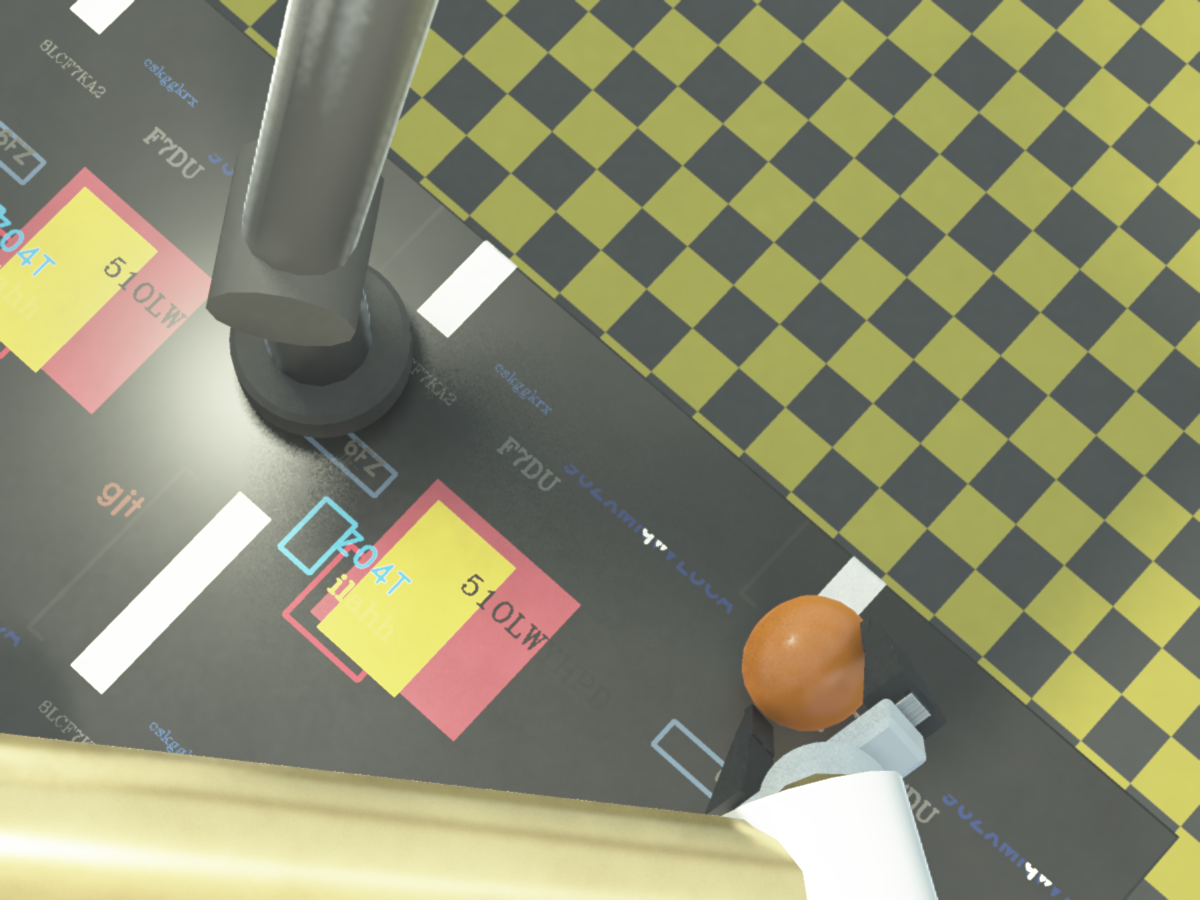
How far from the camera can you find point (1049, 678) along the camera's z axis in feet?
8.770

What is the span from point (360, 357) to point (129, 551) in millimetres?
181

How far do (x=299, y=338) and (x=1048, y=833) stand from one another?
0.519 metres

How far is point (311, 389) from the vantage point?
73.28 inches

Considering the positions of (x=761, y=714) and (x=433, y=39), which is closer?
(x=761, y=714)

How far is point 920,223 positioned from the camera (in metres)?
2.791

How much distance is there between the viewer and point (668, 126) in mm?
2817

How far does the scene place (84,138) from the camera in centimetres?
194.4

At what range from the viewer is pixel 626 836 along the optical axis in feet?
4.723

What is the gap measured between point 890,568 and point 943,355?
19.9 cm

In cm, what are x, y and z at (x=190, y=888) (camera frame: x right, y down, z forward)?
(-17.8, 19.1, 136.9)

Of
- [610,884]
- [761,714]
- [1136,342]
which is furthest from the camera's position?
[1136,342]

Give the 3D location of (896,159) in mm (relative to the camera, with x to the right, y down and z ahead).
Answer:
(265, -259, 2808)

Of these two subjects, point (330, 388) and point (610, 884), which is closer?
point (610, 884)

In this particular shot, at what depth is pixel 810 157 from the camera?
2808mm

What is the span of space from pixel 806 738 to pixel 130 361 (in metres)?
0.466

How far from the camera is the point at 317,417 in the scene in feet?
6.092

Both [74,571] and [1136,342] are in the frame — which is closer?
[74,571]

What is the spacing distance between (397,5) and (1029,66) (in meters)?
1.588

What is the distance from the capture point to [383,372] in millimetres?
1864

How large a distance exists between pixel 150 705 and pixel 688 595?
0.322m

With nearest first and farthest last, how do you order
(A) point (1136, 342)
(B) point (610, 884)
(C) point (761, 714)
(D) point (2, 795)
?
(D) point (2, 795)
(B) point (610, 884)
(C) point (761, 714)
(A) point (1136, 342)

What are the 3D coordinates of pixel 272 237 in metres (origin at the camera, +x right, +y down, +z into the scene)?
(-0.170, -0.110, 1.633)
